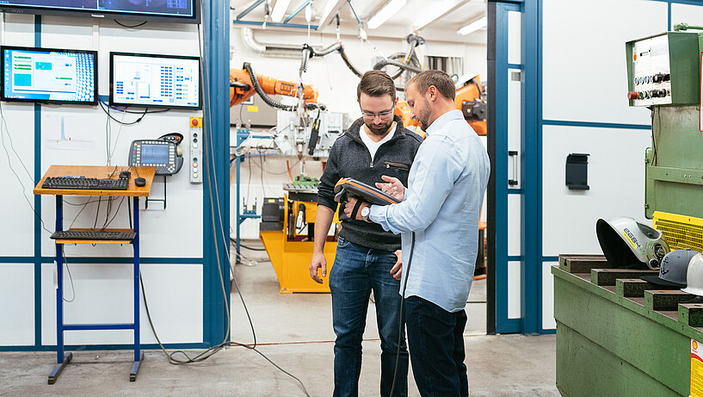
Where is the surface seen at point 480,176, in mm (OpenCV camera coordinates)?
(437, -73, 2037)

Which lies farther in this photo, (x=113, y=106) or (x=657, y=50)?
(x=113, y=106)

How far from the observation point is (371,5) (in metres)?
8.57

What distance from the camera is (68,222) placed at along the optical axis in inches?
141

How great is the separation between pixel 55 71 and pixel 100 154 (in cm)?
53

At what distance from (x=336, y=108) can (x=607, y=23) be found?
5.53m

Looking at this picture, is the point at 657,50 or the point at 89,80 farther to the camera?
the point at 89,80

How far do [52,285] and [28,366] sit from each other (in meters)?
0.48

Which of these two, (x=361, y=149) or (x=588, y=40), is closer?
(x=361, y=149)

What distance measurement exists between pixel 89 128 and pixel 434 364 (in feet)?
8.66

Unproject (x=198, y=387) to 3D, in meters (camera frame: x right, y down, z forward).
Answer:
(-0.79, 0.97, 3.08)

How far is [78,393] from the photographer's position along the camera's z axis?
2961 millimetres

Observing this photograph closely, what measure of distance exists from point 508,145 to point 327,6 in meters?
4.39

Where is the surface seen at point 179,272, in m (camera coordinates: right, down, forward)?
(-1.05, 0.45, 3.68)

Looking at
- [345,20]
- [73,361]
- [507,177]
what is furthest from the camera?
[345,20]

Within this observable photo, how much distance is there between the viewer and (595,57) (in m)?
4.23

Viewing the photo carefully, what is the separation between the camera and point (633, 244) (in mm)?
2240

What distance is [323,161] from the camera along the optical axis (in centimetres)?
851

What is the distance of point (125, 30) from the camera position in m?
3.59

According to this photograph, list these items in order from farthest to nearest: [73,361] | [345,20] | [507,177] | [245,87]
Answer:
[345,20] → [245,87] → [507,177] → [73,361]

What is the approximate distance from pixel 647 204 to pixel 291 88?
12.2ft

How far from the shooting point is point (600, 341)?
7.47ft

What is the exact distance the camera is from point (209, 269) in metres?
3.70
